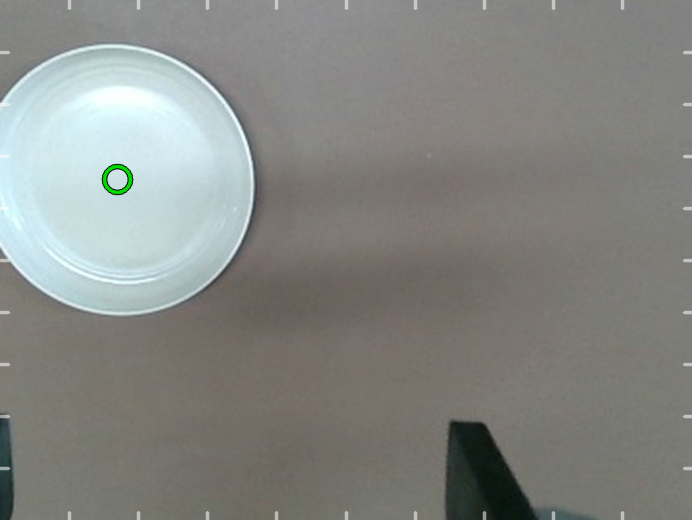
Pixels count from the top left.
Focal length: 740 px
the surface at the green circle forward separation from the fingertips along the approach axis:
395mm
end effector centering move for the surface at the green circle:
110mm to the left, then 4mm up
